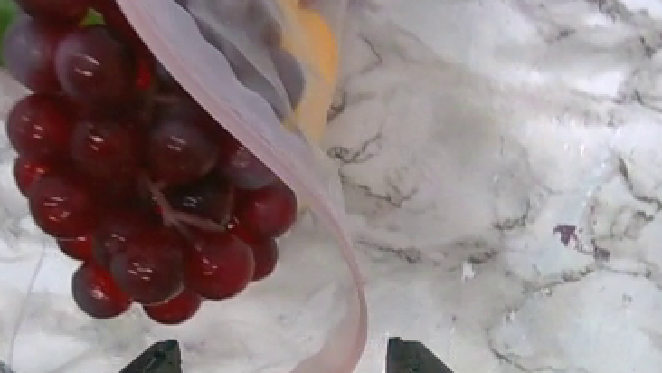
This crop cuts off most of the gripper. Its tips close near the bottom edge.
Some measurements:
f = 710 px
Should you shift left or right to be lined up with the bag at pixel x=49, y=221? Left, as far as I can tell.
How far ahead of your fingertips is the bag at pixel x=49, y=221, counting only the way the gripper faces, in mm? Approximately 53 millimeters.
